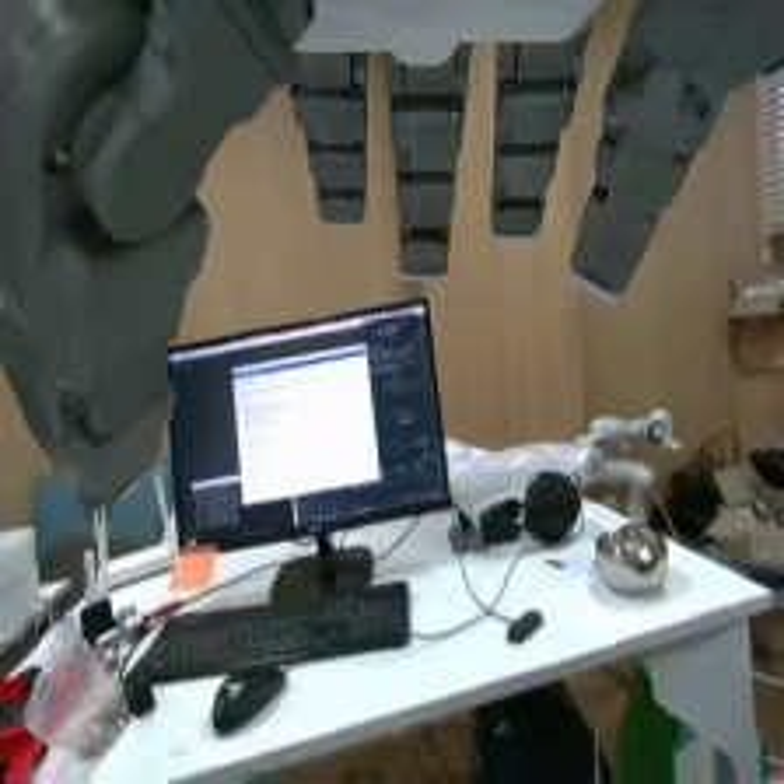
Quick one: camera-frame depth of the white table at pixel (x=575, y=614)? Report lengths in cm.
Approximately 72.4 centimetres.
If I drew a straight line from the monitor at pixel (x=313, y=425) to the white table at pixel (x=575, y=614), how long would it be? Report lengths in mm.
That's roughly 540 millimetres.
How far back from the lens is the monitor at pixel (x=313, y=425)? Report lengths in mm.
Its depth is about 964 millimetres.
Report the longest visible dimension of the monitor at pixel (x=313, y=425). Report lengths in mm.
Best guess, 537 millimetres.
